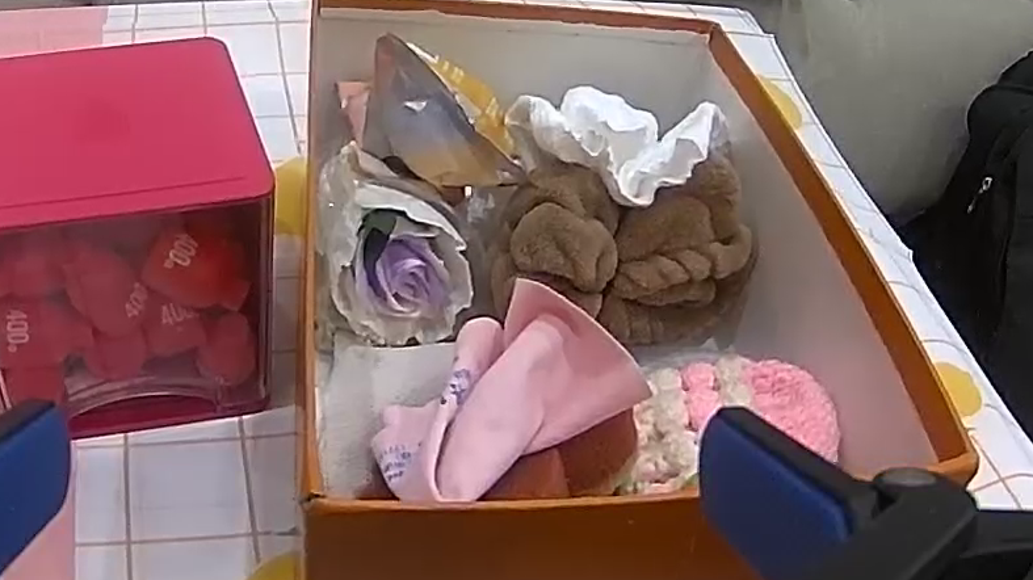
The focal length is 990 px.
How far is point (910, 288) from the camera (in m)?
0.53
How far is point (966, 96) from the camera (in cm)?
91.8
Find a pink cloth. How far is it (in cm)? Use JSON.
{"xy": [545, 375], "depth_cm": 32.4}
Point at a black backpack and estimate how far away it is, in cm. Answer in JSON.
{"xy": [1027, 246], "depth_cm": 81.1}
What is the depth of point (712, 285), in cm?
43.1
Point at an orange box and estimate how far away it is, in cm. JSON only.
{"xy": [611, 578], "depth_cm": 27.1}
